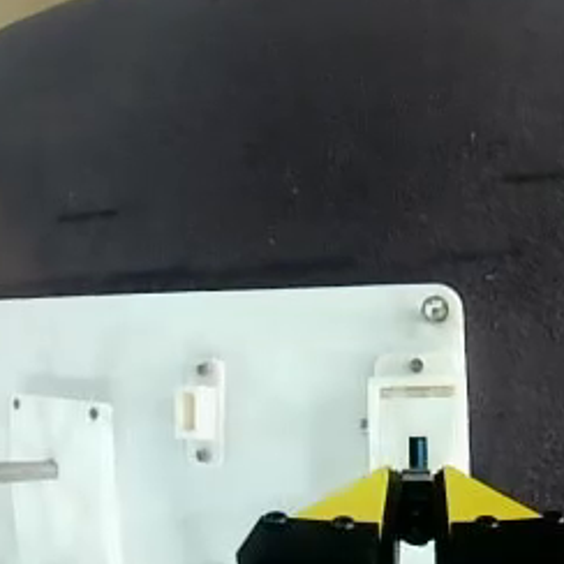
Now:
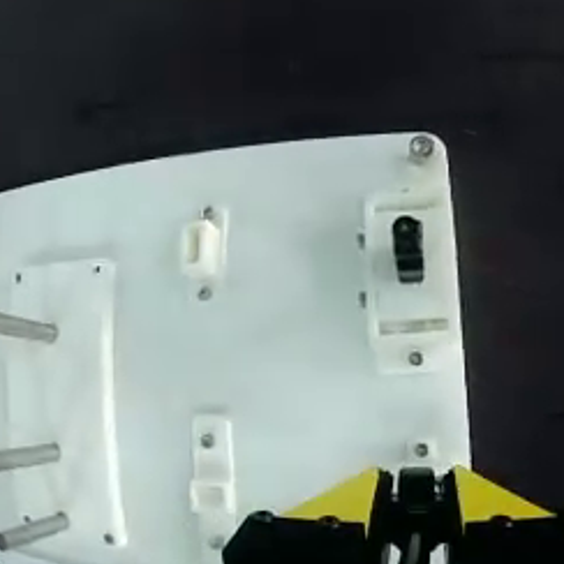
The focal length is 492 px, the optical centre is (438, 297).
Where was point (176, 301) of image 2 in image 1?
[175, 459]
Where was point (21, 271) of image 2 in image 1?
[19, 397]
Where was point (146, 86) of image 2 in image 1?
[140, 200]
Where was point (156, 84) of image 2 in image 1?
[149, 198]
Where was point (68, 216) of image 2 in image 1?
[63, 344]
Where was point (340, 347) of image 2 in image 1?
hidden
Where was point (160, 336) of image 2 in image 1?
[162, 489]
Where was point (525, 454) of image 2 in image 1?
out of view
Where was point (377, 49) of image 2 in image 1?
[388, 171]
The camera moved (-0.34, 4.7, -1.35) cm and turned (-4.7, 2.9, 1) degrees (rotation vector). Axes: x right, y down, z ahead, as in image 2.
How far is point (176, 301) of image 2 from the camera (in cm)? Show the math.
Match in image 1: (175, 459)
Lens distortion: too large to triangulate
Depth ≈ 17.1 cm
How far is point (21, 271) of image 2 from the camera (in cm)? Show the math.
Match in image 1: (19, 397)
Lens distortion: too large to triangulate
Depth ≈ 16.2 cm
